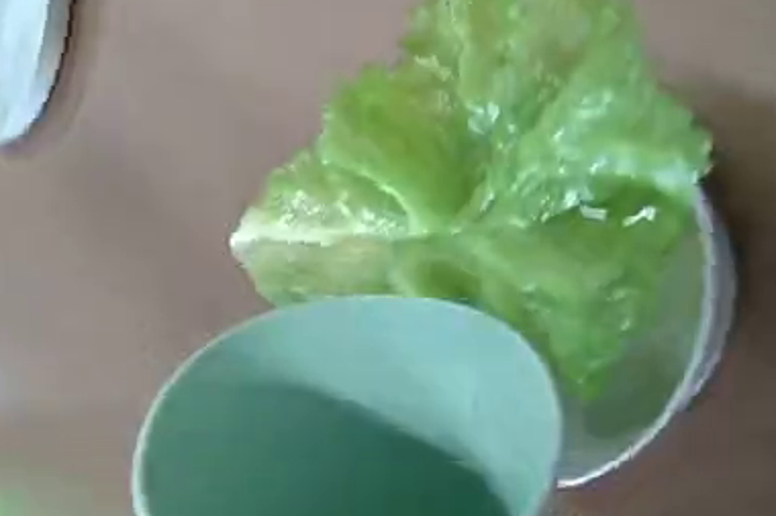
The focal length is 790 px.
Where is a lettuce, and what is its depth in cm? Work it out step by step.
Location: (507, 172)
Endpoints: (343, 86), (657, 284)
Apparent size = √((657 − 343)² + (284 − 86)²) = 371 px
True size ≈ 10.9 cm
Depth = focal length × true size / apparent size = 790 × 10.9 / 371 = 23.2 cm
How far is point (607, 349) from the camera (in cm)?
21.6
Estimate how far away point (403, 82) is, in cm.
24.5
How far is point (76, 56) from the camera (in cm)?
55.7
